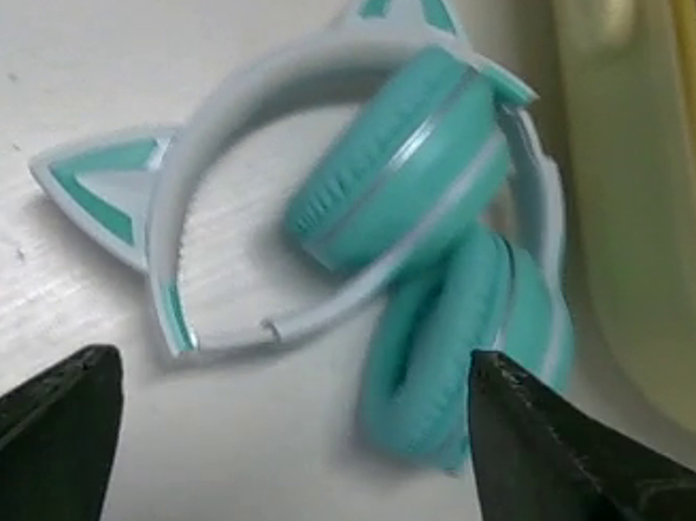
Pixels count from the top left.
Say whether the teal cat-ear headphones is less than 7 centimeters from the pincer tips. no
